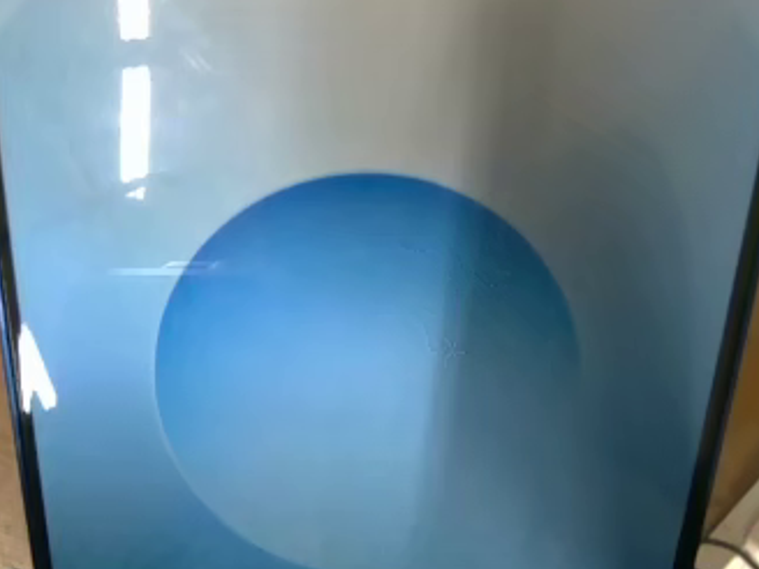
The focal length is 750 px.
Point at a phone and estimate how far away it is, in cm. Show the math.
Position in the image: (380, 160)
Edges: (5, 349), (737, 349)
Apparent size = 737 − 5 = 732 px
Real size ≈ 7.9 cm
Distance from the camera = focal length × real size ÷ apparent size = 750 × 7.9 ÷ 732 = 8.1 cm
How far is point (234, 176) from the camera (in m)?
0.077
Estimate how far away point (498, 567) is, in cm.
8.8
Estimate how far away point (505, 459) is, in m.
0.085
